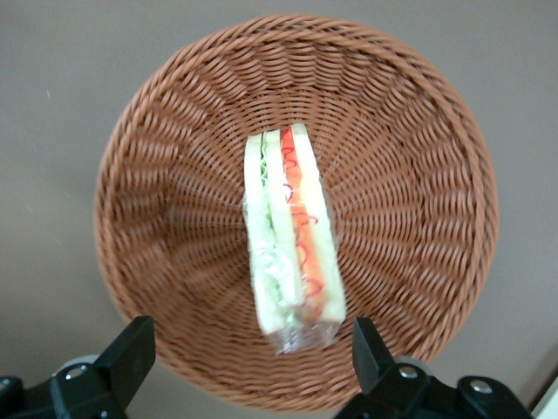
**Question:** Next, the distance between pixel (353, 113) and the sandwich seen at (289, 236).
[1] 0.134 m [2] 0.276 m
**Answer:** [1]

**Question:** Of the sandwich seen at (289, 236) and pixel (436, 122), which is a longer way from the camera?
[1] pixel (436, 122) [2] the sandwich seen at (289, 236)
**Answer:** [1]

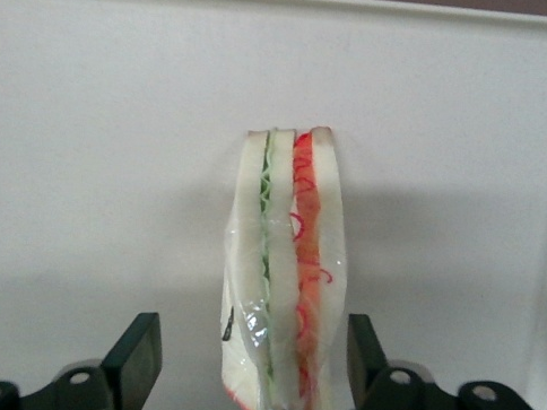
**Question:** Next, the distance between pixel (427, 329) and the sandwich seen at (283, 303).
[1] 0.060 m [2] 0.127 m
**Answer:** [2]

**Question:** Of the sandwich seen at (283, 303) and pixel (301, 9), which is a longer way from the camera?
[1] the sandwich seen at (283, 303) [2] pixel (301, 9)
**Answer:** [2]

